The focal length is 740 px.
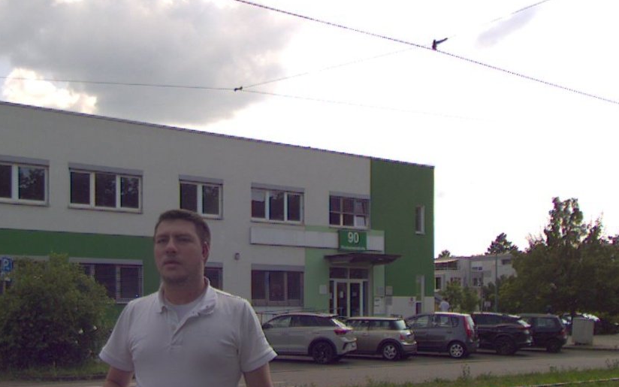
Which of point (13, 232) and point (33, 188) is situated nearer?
point (13, 232)

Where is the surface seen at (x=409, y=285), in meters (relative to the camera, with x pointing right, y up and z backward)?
(5.51, -5.03, -43.18)

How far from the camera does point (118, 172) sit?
104 ft

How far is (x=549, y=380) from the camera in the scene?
14.4 metres

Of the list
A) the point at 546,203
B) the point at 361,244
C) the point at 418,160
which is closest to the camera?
the point at 361,244

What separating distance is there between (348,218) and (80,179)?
47.1 feet

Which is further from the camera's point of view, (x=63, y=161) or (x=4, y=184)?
(x=4, y=184)

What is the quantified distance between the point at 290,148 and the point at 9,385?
2577cm

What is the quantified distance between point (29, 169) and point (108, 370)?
32328 mm

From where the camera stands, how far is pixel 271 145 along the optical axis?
37495 millimetres

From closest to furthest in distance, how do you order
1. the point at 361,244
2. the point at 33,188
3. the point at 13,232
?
the point at 13,232
the point at 33,188
the point at 361,244

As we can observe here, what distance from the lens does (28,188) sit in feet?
106

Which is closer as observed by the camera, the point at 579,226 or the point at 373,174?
the point at 373,174

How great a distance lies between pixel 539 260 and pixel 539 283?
1.37m

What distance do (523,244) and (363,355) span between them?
24754 millimetres

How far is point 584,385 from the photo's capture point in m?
13.5

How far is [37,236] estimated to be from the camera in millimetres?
28658

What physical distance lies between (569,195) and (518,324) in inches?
925

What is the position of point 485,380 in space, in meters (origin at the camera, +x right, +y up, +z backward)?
(3.20, -3.32, -14.02)

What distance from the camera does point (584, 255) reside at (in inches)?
1758

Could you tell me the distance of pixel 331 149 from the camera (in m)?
40.1

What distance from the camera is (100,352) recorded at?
2.35 metres

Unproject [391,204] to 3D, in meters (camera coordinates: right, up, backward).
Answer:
(4.41, -0.65, -42.79)
